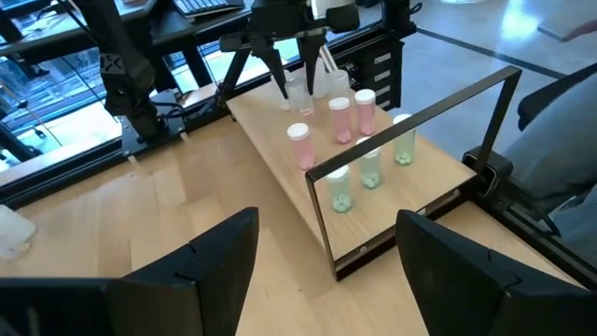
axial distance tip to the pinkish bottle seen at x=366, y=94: 31 centimeters
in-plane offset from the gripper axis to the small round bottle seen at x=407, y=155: 12 centimeters to the right / 6 centimeters down
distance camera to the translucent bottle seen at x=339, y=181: 32 centimeters
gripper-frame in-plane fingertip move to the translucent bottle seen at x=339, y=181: 3 centimeters to the right / 7 centimeters down
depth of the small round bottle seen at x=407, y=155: 38 centimeters
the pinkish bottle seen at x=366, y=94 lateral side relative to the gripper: right
